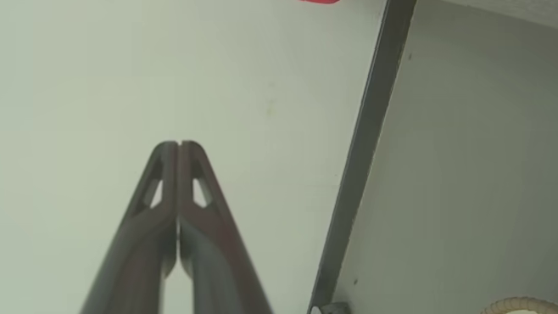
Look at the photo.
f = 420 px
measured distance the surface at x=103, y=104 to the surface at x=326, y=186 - 434mm
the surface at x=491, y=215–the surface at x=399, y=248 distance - 200mm
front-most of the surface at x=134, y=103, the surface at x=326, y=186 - the surface at x=134, y=103
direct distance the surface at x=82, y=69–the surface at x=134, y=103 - 90mm
